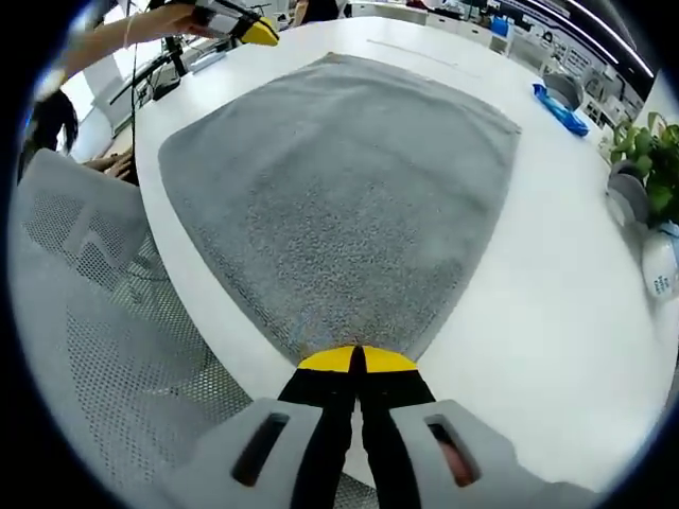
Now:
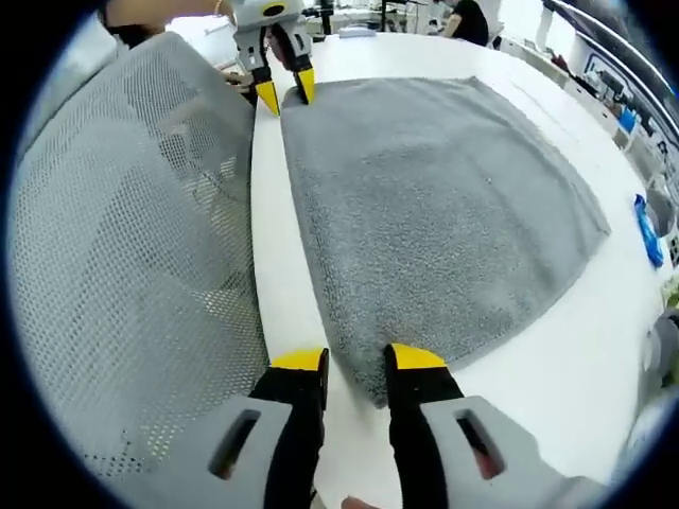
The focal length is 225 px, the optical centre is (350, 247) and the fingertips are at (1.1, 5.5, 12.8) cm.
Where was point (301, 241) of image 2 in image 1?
[231, 298]
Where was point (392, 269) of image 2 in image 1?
[320, 282]
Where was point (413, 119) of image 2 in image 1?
[282, 122]
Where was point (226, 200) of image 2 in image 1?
[163, 285]
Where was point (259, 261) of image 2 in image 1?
[207, 333]
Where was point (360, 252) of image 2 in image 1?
[283, 283]
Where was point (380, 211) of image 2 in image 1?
[282, 232]
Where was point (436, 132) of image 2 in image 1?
[309, 123]
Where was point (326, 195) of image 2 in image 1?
[227, 245]
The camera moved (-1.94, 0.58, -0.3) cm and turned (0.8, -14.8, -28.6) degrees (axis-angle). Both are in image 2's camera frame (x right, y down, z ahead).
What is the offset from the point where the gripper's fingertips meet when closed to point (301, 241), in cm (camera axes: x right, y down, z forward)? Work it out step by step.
In image 1: (231, 298)
Lens distortion: too large to triangulate
Depth: about 15.4 cm
Right of the camera = (x - centre x) * depth / focal length = (301 - 350) * 15.4 / 225 = -3.4 cm
Down from the camera = (y - centre y) * depth / focal length = (241 - 247) * 15.4 / 225 = -0.4 cm
Offset = (right, down, depth) - fingertips = (-3.4, -0.4, 15.4) - (1.1, 5.5, 12.8) = (-4.5, -5.9, 2.6) cm
Would the fingertips close on that exact spot? no
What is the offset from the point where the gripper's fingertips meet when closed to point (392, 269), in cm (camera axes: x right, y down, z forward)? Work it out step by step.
In image 1: (320, 282)
Lens distortion: small
Corrected for the turn = (320, 282) rotated by (-0.8, 14.8, 28.6) degrees = (362, 280)
Shift in x = 362 - 392 = -30 px
Pixels from centre = 362 - 350 = 12 px
Depth = (focal length * move right - pixels from centre * move ahead) / shift = (225 * (-1.94) - 12 * (-0.3)) / (-30) = (-436.5 - (-3.6)) / (-30) = -432.9 / (-30) = 14.4 cm
Right of the camera = (x - centre x) * depth / focal length = (392 - 350) * 14.4 / 225 = 2.7 cm
Down from the camera = (y - centre y) * depth / focal length = (269 - 247) * 14.4 / 225 = 1.4 cm
Offset = (right, down, depth) - fingertips = (2.7, 1.4, 14.4) - (1.1, 5.5, 12.8) = (1.6, -4.1, 1.6) cm
Would the fingertips close on that exact spot? no
